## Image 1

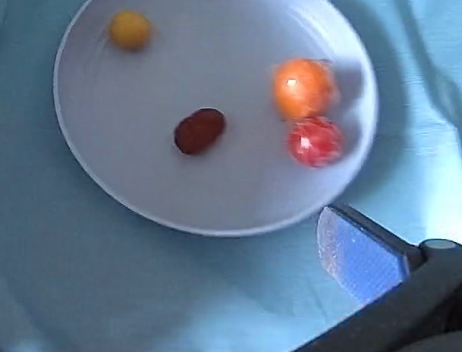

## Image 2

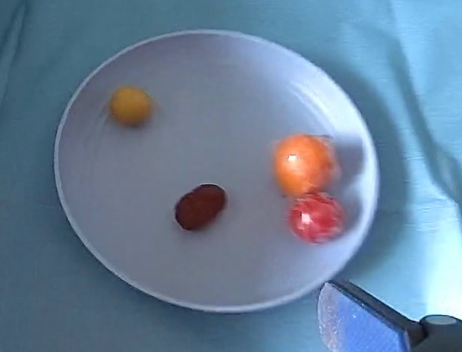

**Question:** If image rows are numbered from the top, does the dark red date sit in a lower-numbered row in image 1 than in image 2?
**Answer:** yes

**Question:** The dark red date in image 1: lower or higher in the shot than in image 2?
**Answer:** higher

